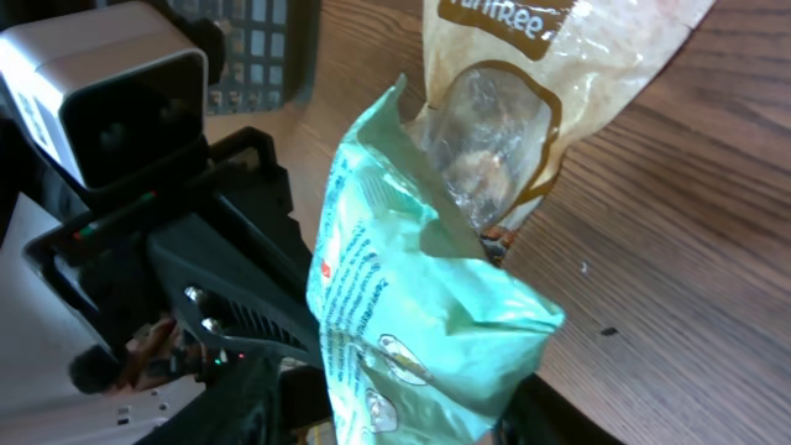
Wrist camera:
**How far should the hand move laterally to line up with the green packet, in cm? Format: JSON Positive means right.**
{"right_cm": 1.3}

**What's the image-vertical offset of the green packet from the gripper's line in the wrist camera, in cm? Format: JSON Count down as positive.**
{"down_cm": -1.8}

